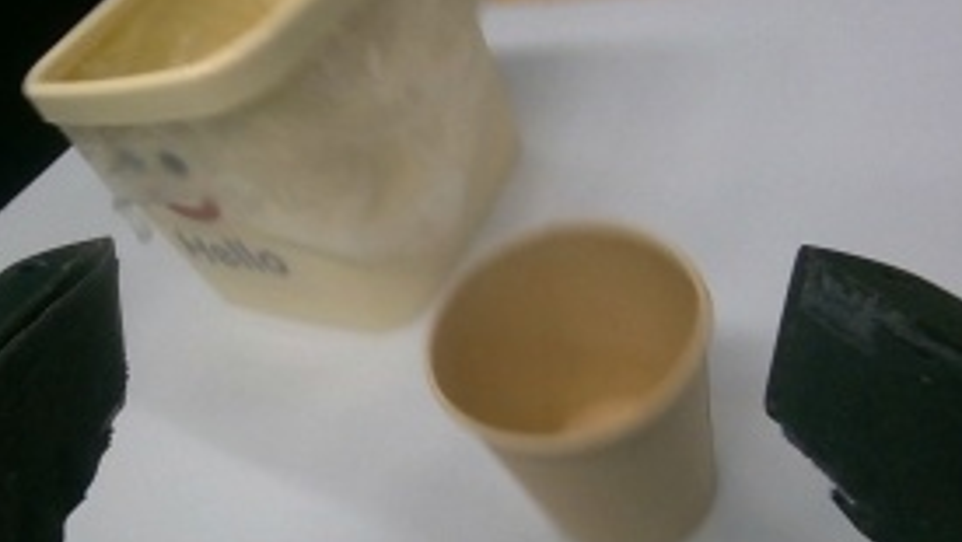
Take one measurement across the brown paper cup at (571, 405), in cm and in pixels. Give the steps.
True size ≈ 8.9 cm
Edges: (571, 229), (571, 536)
Apparent size = 536 - 229 = 307 px
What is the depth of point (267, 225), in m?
0.304
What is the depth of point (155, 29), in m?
0.382
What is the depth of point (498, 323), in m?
0.236
